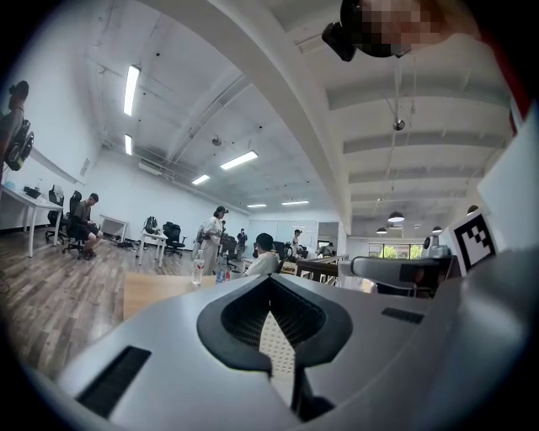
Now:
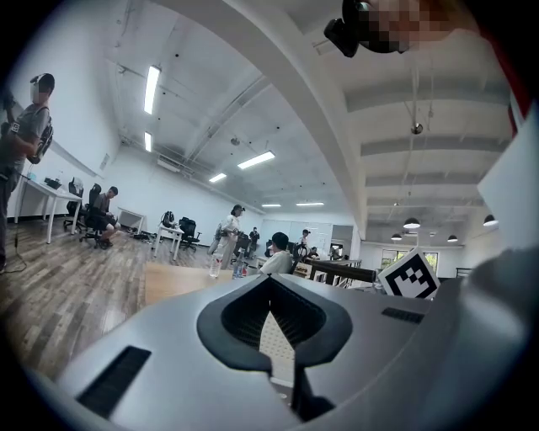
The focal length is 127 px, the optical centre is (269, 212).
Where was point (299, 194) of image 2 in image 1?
[284, 193]
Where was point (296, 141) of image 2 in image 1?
[278, 141]
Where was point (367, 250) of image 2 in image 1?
[354, 245]
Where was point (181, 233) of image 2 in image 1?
[165, 239]
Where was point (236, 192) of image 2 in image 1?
[220, 193]
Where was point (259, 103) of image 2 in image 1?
[241, 102]
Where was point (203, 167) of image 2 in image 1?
[185, 169]
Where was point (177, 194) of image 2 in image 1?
[159, 198]
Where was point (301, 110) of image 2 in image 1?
[281, 108]
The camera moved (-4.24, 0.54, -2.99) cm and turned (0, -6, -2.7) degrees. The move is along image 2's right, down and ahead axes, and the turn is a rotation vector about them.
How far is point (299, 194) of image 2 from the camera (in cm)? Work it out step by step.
Match in image 1: (284, 193)
Lens distortion: small
With the camera's turn undone = (284, 193) rotated by (0, 6, 2.7) degrees = (299, 194)
Parallax in x = 299 - 299 = 0 px, too small to triangulate
Estimated depth ≈ 610.6 cm
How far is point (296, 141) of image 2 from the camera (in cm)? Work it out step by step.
Match in image 1: (278, 141)
Lens distortion: too large to triangulate
Estimated depth ≈ 303.5 cm
